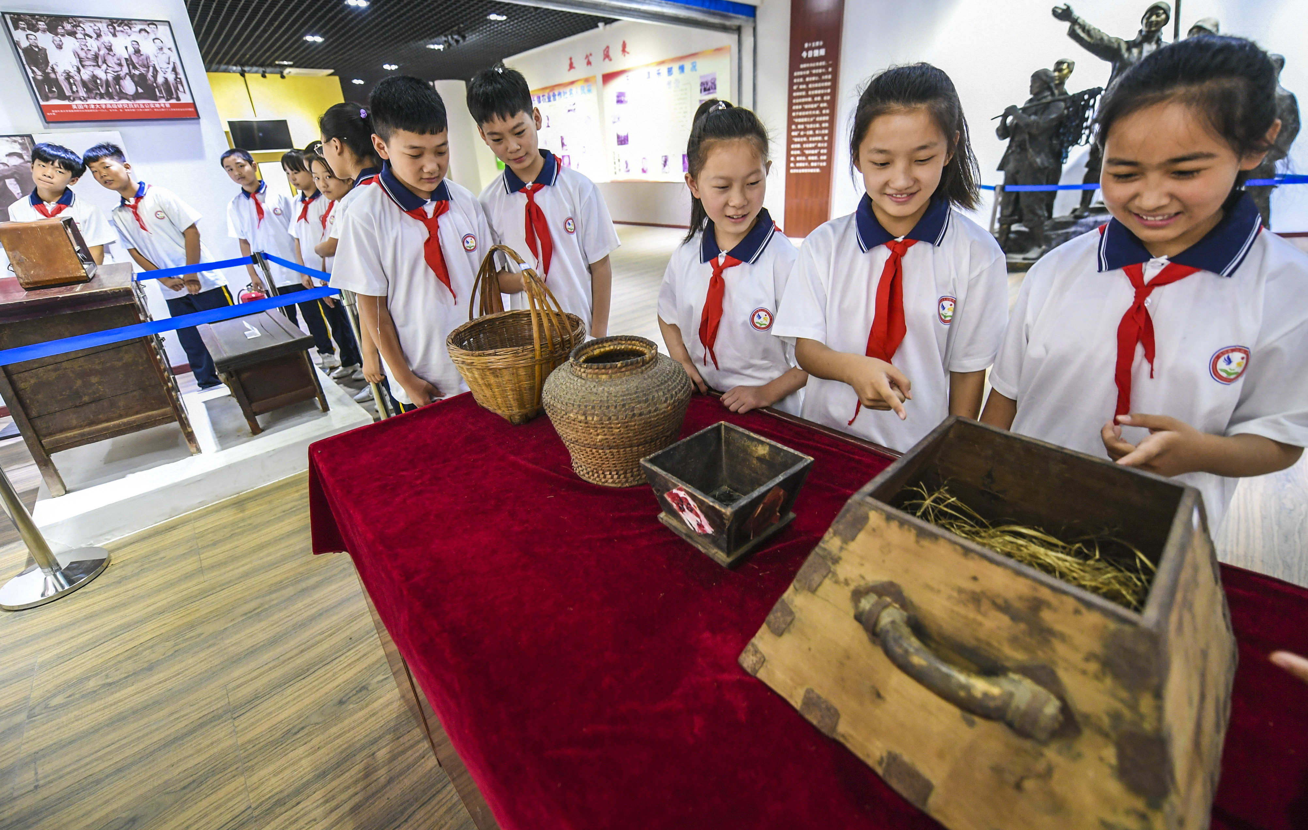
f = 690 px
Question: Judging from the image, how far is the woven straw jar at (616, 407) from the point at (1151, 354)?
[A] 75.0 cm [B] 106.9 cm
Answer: B

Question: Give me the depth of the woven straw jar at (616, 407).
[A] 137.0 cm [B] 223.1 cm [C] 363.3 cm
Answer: A

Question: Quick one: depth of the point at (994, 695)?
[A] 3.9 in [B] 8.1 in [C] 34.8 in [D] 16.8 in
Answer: C

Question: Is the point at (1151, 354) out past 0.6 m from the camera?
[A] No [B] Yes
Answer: B

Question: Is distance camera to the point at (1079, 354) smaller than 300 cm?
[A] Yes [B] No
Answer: A

